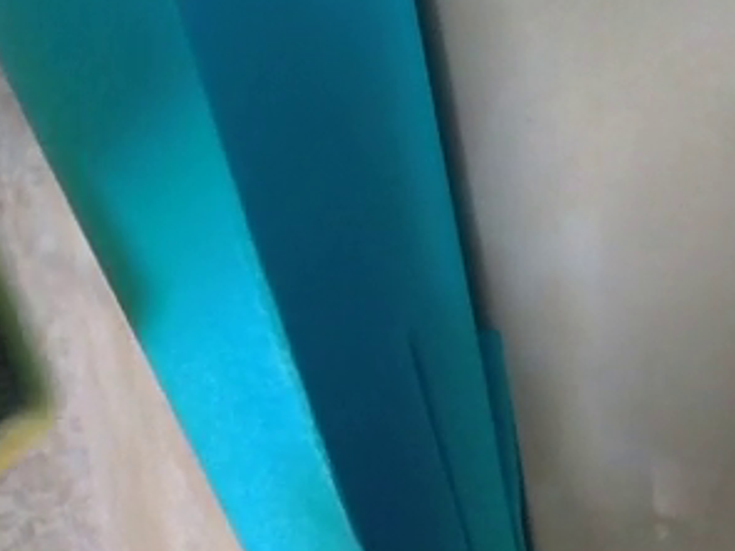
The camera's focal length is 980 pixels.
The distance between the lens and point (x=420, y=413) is 8.1 cm.
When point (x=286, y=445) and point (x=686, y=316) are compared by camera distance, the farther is point (x=286, y=445).
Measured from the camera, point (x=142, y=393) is 17.2 cm away.
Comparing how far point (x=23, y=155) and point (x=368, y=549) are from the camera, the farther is point (x=23, y=155).
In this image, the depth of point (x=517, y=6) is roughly 7.2 cm.
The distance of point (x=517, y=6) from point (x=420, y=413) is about 3.2 cm.
